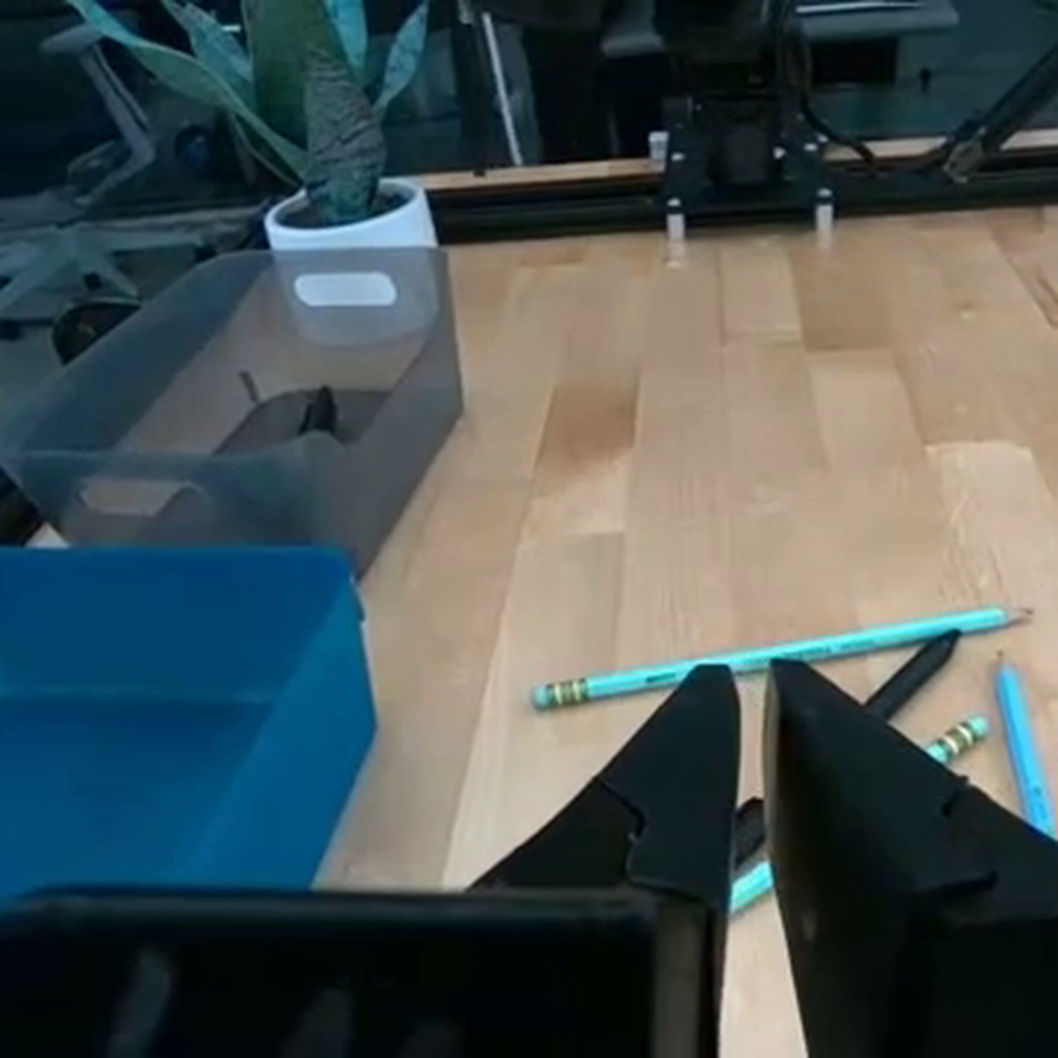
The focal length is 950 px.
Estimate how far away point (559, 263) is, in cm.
67.1
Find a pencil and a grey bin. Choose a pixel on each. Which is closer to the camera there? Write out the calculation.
Pencil: pixel (568, 692), depth ≈ 34.5 cm
Grey bin: pixel (248, 421), depth ≈ 51.7 cm
Depths: 34.5 < 51.7
Closer to the camera: pencil
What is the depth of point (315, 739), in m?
0.284
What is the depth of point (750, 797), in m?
0.099
